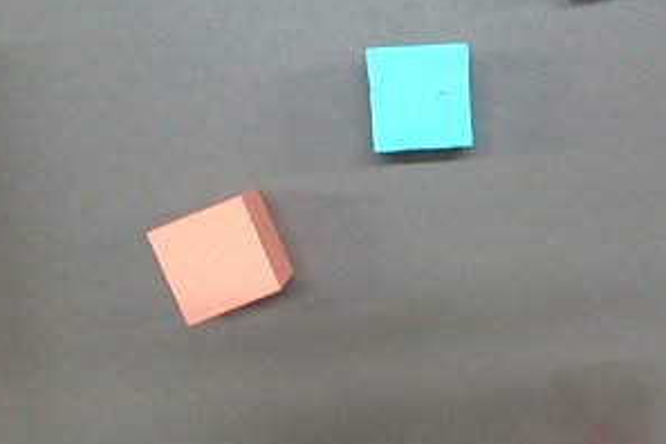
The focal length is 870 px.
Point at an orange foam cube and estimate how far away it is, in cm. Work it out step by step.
Location: (223, 254)
Edge pixels: (204, 211), (241, 305)
Span in the image = sqrt((241 - 204)^2 + (305 - 211)^2) = 101 px
Real span: about 5.8 cm
Distance = focal length * real span / span in the image = 870 * 5.8 / 101 = 50.0 cm
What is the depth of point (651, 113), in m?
0.566
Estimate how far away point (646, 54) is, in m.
0.561
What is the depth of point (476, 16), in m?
0.551
